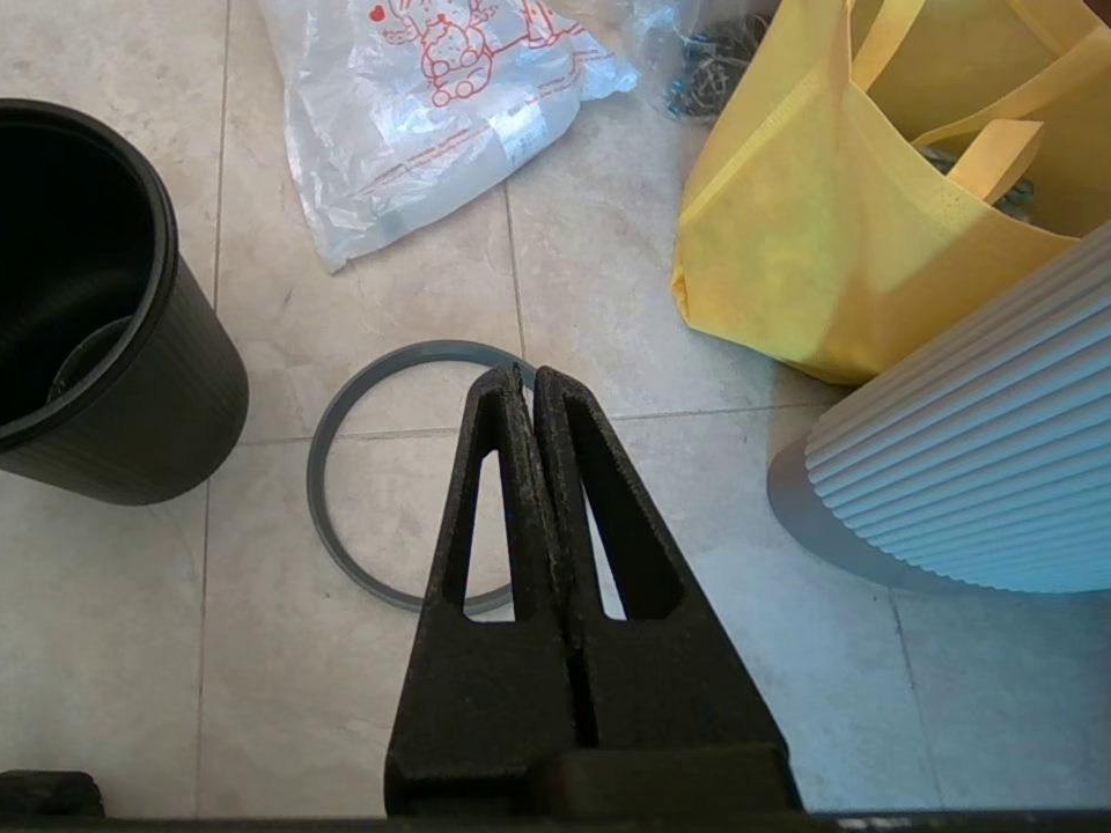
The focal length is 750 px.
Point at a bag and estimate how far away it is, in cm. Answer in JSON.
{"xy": [440, 85], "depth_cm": 71.3}
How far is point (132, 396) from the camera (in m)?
0.468
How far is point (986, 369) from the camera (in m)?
0.391
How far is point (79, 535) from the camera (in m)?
0.678
